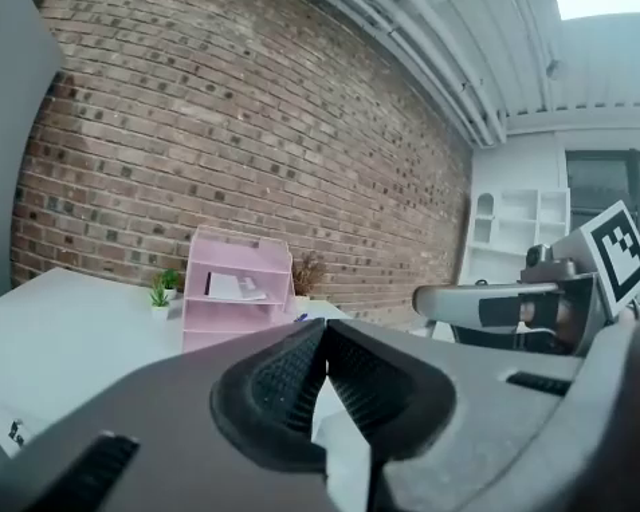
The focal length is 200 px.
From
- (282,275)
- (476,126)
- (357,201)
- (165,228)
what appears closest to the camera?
(282,275)

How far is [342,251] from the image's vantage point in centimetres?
110.0

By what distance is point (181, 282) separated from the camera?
2.297ft

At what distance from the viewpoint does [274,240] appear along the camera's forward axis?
2.863 ft

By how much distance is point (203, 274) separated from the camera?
508mm

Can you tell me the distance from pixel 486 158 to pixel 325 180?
2308mm

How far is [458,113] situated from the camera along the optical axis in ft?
4.605

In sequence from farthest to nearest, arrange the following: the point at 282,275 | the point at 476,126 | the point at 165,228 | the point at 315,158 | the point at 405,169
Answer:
1. the point at 476,126
2. the point at 405,169
3. the point at 315,158
4. the point at 165,228
5. the point at 282,275

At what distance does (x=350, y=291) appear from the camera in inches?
47.20

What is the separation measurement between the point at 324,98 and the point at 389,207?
2.526ft

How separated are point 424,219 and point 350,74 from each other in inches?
47.20

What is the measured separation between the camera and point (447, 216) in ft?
5.763

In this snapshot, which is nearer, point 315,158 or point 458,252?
point 315,158

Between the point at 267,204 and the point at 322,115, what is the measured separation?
1.735 ft

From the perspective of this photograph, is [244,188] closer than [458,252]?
Yes

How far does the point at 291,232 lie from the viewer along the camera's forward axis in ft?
2.983

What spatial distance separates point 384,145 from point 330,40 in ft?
2.339

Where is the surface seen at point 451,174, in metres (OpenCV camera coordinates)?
(1.325, -0.770, 1.698)

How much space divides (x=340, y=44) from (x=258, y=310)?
1400 mm

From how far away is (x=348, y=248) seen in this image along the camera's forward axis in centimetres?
111.6

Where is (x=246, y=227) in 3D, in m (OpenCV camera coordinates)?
(-0.302, -0.113, 0.791)

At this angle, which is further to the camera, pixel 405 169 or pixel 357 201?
pixel 405 169

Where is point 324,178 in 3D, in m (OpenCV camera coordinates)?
(0.020, -0.376, 0.936)
